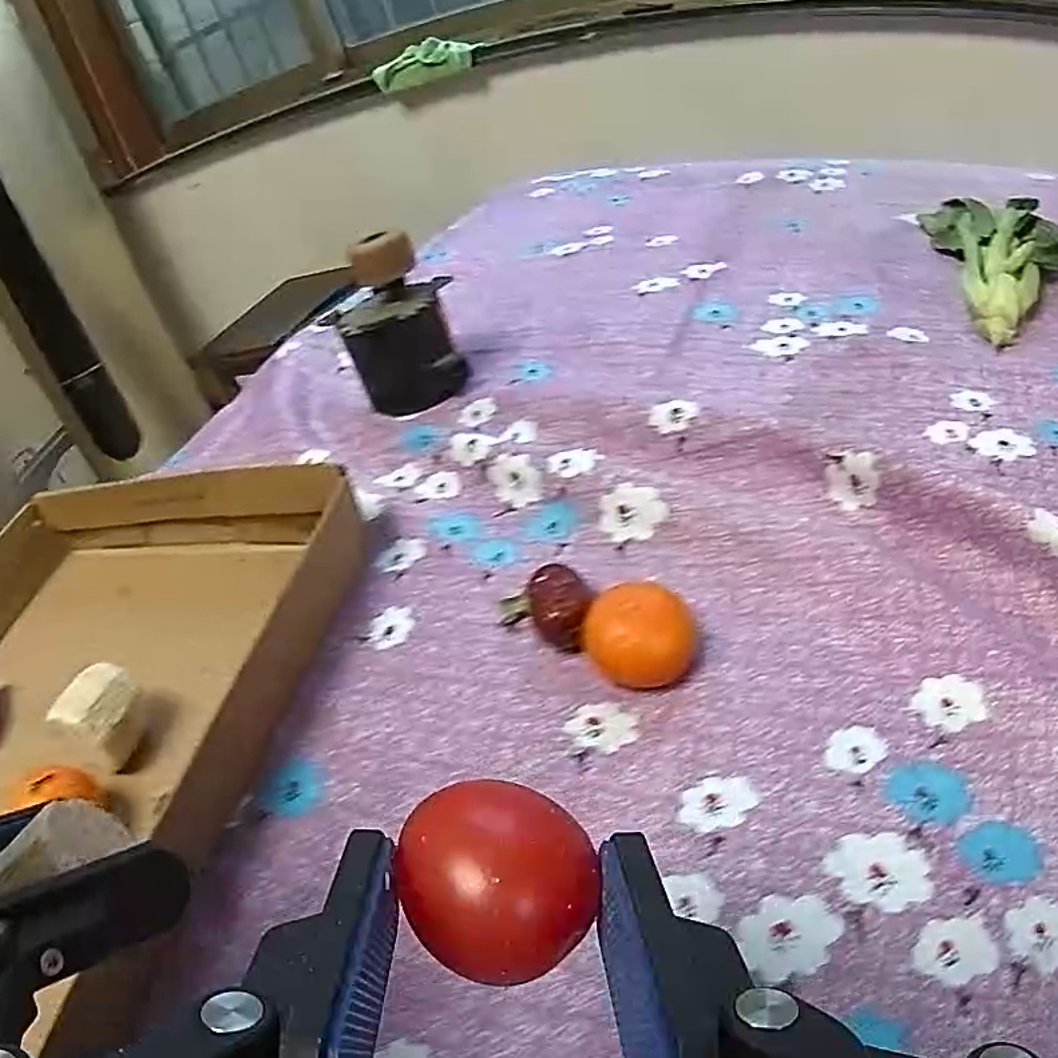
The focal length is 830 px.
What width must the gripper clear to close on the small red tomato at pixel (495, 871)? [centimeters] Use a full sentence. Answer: From the image, the width of the small red tomato at pixel (495, 871) is estimated at 3.0 centimeters.
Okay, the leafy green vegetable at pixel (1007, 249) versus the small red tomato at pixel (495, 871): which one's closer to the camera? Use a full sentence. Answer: Measured from the camera, the closer of the leafy green vegetable at pixel (1007, 249) and the small red tomato at pixel (495, 871) is the small red tomato.
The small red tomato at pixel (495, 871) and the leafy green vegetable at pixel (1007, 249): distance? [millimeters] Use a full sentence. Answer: Measured in 3D, the distance from the small red tomato at pixel (495, 871) to the leafy green vegetable at pixel (1007, 249) is 432 millimeters.
